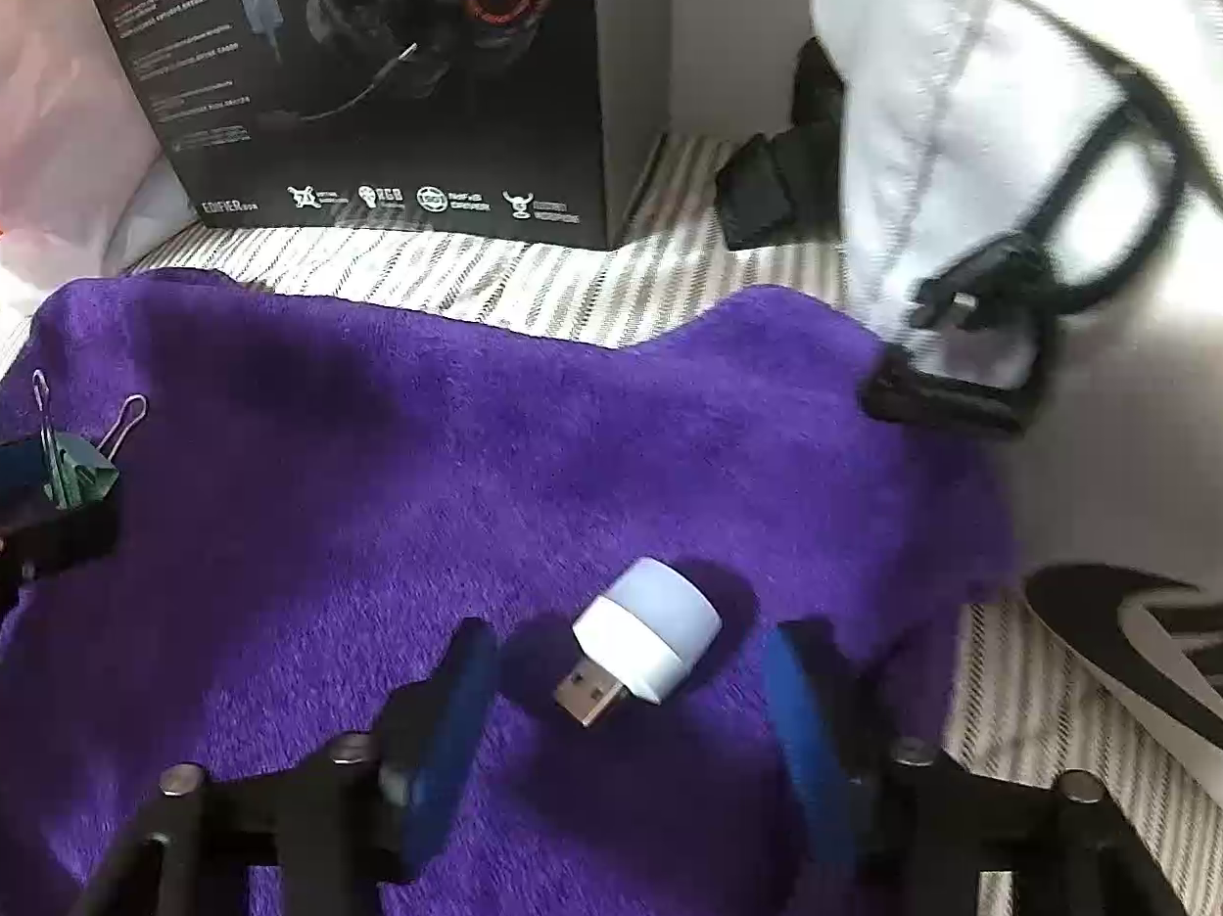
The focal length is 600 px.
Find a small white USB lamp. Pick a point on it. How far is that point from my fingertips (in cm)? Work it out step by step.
Where the fingertips would meet: pixel (638, 645), depth ≈ 12.9 cm
Small white USB lamp: pixel (645, 641), depth ≈ 10.9 cm
Forward = object depth - fingertip depth = 10.9 - 12.9 = -2.0 cm
Right of the fingertips ≈ 0.1 cm
Down from the fingertips ≈ -0.6 cm
Total distance = sqrt(forward^2 + right^2 + down^2) = sqrt((-2.0)^2 + 0.1^2 + (-0.6)^2) = 2.1 cm
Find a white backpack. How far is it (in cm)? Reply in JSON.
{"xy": [1110, 206], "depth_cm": 5.5}
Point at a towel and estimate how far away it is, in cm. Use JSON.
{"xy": [425, 450], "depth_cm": 14.5}
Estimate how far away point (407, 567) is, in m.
0.136
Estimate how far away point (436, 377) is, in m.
0.134
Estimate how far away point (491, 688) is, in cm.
10.7
